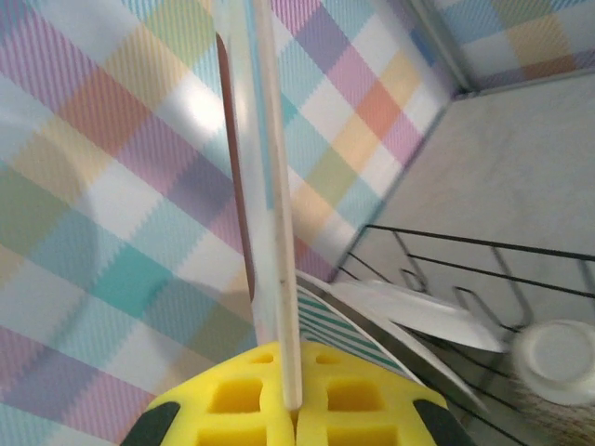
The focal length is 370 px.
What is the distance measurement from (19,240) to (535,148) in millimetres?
750

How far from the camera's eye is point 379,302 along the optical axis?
0.357m

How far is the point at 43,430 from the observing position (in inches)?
20.22

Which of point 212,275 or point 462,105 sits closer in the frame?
point 212,275

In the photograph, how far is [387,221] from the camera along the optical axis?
0.700m

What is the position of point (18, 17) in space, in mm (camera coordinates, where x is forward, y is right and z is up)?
(449, -339, 257)

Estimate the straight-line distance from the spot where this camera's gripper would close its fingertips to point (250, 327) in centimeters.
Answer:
58.1

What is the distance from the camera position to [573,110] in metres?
0.552

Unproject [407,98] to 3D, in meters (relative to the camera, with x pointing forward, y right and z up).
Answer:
(0.766, 0.243, 0.266)

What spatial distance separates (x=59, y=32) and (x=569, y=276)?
0.695 meters

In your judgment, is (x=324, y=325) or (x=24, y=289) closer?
(x=324, y=325)

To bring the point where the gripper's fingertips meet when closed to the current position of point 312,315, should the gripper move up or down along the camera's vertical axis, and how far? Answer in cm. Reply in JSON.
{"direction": "down", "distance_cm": 5.8}

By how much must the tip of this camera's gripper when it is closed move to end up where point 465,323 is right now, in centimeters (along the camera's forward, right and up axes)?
(24.8, 16.2, -5.8)

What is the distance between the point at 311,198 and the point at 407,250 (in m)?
0.194

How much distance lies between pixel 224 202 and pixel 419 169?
1.296ft

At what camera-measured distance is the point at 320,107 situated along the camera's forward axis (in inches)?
26.29

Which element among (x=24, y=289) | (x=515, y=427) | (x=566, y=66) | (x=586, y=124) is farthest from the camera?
(x=566, y=66)

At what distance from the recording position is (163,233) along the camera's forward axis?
1.841 feet

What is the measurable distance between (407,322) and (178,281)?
1.257 feet

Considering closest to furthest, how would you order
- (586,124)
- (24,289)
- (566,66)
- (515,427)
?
(515,427) < (24,289) < (586,124) < (566,66)

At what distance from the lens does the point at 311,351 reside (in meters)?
0.083

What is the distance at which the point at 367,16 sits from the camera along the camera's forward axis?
697 mm

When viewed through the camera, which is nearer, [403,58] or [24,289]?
[24,289]

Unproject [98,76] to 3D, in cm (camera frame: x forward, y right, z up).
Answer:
(49.5, -26.6, 20.2)

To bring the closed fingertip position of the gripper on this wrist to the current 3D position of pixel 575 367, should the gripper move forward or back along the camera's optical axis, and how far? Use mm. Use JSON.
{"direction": "forward", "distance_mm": 193}

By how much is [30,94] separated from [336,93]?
18.81 inches

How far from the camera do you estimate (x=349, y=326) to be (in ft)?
0.975
